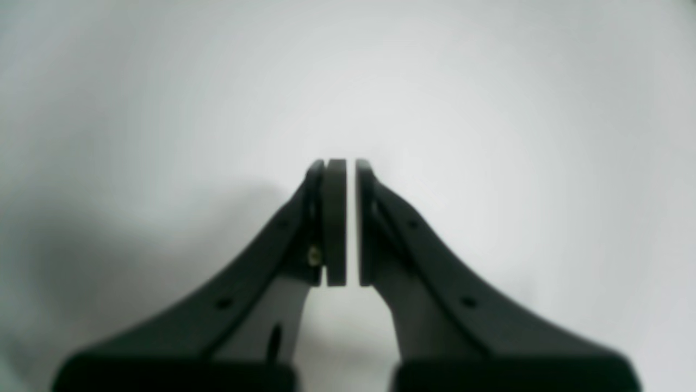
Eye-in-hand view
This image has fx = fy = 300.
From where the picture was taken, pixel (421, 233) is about 3.1 inches away.
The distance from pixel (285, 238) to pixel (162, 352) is 1.4 inches.
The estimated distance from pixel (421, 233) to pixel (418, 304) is 0.7 inches.
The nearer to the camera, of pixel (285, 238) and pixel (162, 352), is pixel (162, 352).
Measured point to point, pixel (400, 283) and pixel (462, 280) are 0.7 inches apart.
